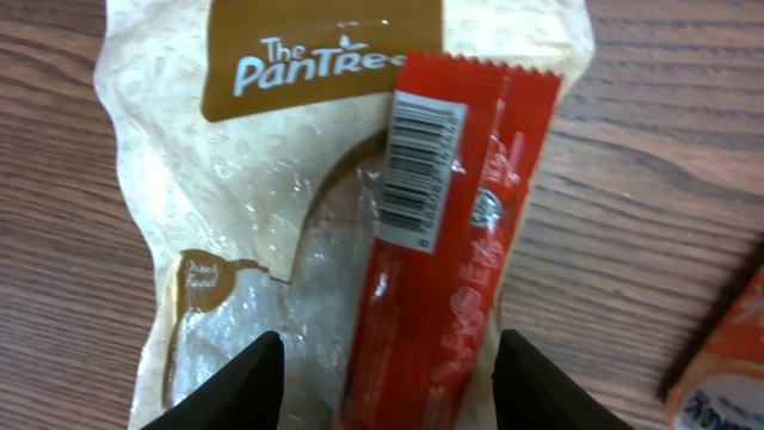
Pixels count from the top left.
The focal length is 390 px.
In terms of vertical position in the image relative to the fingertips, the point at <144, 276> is further up.
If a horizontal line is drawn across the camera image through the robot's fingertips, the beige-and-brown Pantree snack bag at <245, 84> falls above it.
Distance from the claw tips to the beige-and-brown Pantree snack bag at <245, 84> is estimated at 7.9 cm.
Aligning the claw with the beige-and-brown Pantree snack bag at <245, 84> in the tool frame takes 3.7 cm left and 5.8 cm up.
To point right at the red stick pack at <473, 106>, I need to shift 2.0 cm right and 5.7 cm up.
